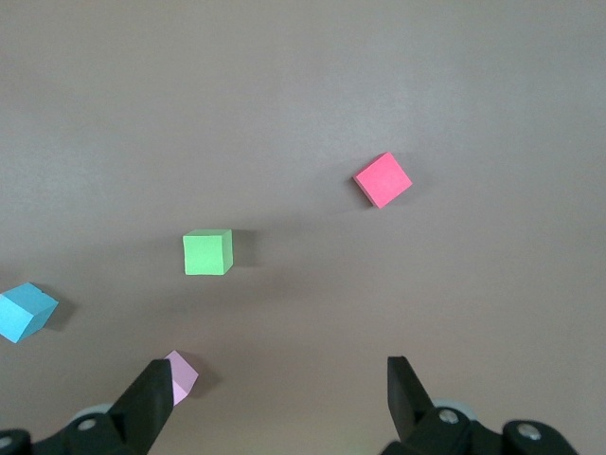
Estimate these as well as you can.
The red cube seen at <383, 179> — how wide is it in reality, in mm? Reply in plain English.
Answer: Side to side, the width of the red cube seen at <383, 179> is about 64 mm.
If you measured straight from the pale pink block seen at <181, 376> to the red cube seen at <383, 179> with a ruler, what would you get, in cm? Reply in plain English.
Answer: The distance from the pale pink block seen at <181, 376> to the red cube seen at <383, 179> is 44.7 cm.
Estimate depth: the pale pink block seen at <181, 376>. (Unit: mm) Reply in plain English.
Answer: The pale pink block seen at <181, 376> lies at roughly 593 mm from the camera.
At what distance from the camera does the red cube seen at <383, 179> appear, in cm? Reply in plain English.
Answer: Measured from the camera, the red cube seen at <383, 179> is 52.3 cm away.
